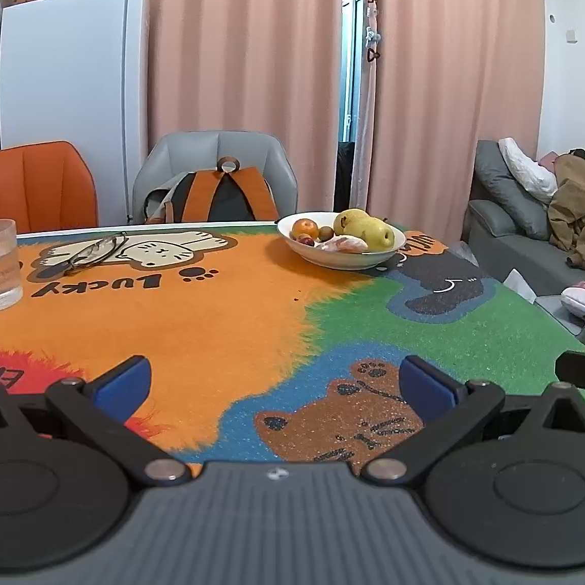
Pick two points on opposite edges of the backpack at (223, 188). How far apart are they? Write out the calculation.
Actual span ≈ 32.0 cm
Opposite edges: (153, 190), (269, 188)
Span in the image = √((269 − 153)² + (190 − 188)²) = 116 px
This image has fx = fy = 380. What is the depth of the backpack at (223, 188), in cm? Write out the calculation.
Distance = focal length × actual span / span in the image = 380 × 32.0 / 116 = 104.8 cm
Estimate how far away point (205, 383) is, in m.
0.311
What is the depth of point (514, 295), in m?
0.484
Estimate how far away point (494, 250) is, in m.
1.903
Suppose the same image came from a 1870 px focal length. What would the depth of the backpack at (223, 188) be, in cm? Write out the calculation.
Distance = focal length × actual span / span in the image = 1870 × 32.0 / 116 = 515.9 cm
